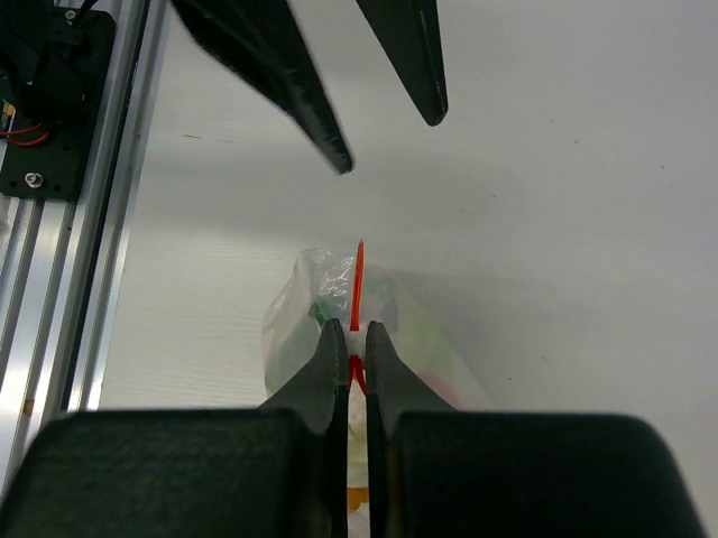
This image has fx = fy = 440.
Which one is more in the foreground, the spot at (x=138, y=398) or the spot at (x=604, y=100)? the spot at (x=138, y=398)
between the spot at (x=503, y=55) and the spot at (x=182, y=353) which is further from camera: the spot at (x=503, y=55)
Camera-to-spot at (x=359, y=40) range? ~45.1 cm
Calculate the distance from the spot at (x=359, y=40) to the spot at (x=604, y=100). ~26.1 cm
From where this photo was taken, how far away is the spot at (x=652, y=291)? ~41.6 cm
